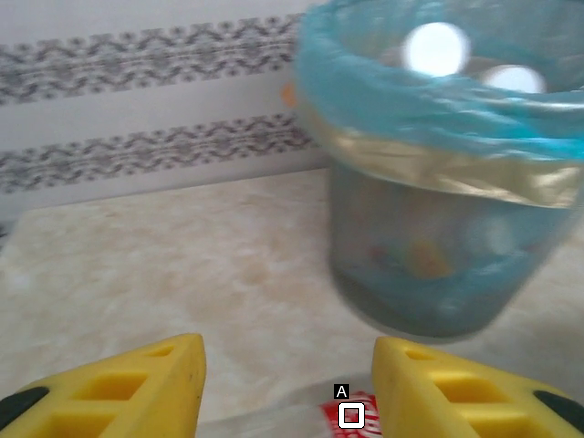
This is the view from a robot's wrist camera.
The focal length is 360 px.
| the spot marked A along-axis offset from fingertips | 11.2 cm |
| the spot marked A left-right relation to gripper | right |
